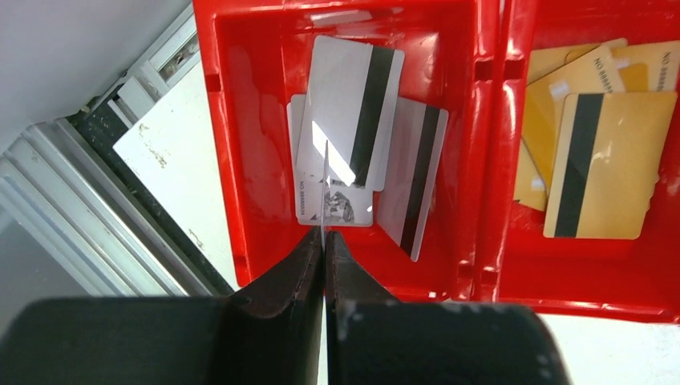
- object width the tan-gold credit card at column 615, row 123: 55mm
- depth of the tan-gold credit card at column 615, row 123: 189mm
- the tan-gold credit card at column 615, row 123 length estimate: 85mm
